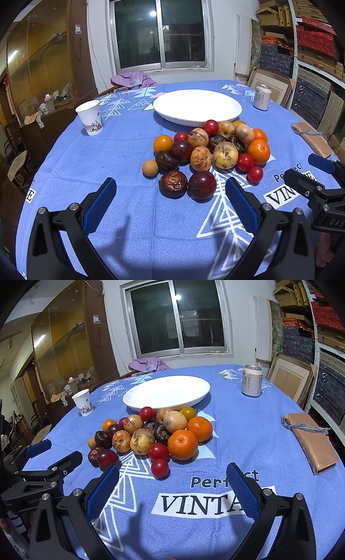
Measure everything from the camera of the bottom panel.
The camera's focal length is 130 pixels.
Operator: What's the minimum gripper opening that fits around the orange at (183, 445)?
A. 5 cm B. 8 cm C. 23 cm D. 13 cm
Robot: A.
Operator: Which one is more in the foreground, the small red tomato at (159, 467) or the plate at (167, 393)?
A. the small red tomato B. the plate
Robot: A.
Operator: Does the small red tomato at (159, 467) have a width larger than 4 cm?
A. Yes B. No
Robot: B.
